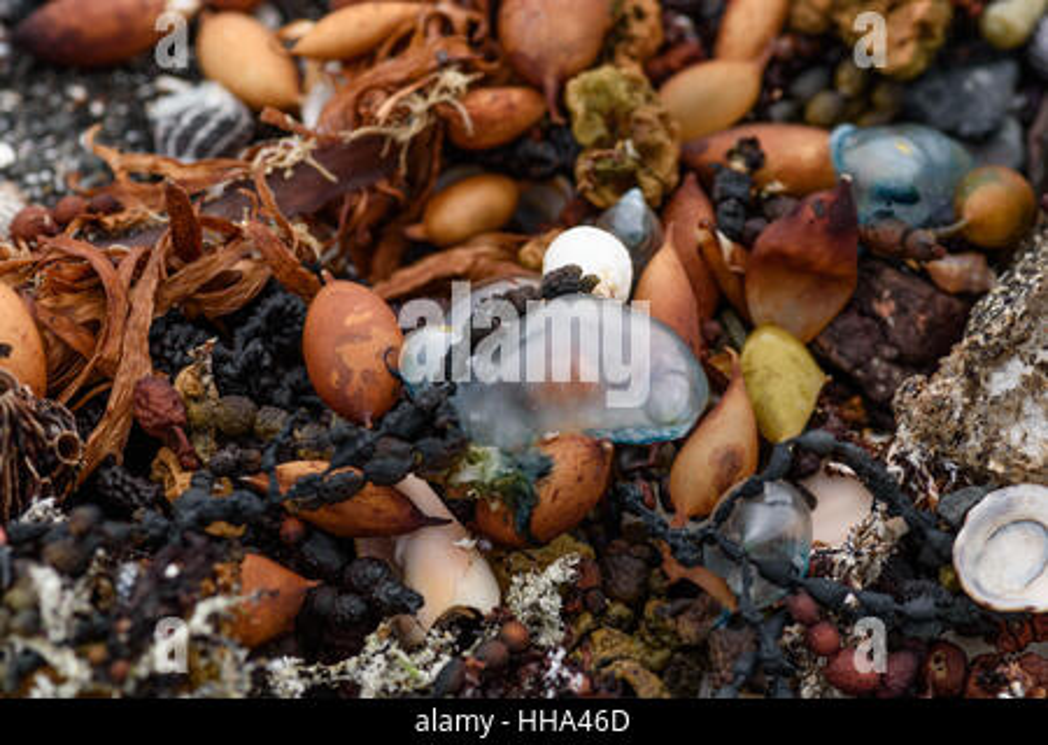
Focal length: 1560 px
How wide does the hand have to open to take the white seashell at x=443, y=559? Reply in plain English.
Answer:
A gripper closing on the white seashell at x=443, y=559 needs an opening of about 1.3 centimetres.
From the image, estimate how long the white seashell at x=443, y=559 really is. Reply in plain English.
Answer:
Measured along its longest side, the white seashell at x=443, y=559 is about 2.4 centimetres.
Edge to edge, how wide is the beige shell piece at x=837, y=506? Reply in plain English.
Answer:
From the image, the width of the beige shell piece at x=837, y=506 is estimated at 1.3 centimetres.
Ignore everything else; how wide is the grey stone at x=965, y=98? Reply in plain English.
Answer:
The grey stone at x=965, y=98 measures 1.5 centimetres across.
